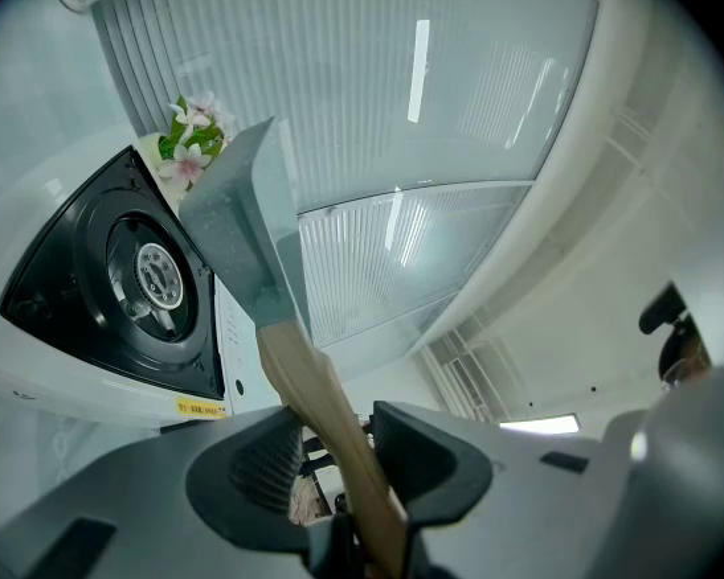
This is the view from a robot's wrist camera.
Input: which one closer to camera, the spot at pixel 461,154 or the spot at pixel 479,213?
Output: The spot at pixel 461,154
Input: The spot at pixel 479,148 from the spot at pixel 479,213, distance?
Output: 0.431 metres
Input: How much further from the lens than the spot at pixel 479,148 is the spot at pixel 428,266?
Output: 0.569 metres
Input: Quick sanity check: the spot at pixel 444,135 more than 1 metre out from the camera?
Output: No
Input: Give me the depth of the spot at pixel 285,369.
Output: 0.082 metres
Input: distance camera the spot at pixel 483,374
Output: 2.796 metres
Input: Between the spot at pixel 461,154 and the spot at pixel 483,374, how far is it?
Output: 3.254 metres
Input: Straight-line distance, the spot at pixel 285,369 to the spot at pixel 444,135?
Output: 0.745 metres
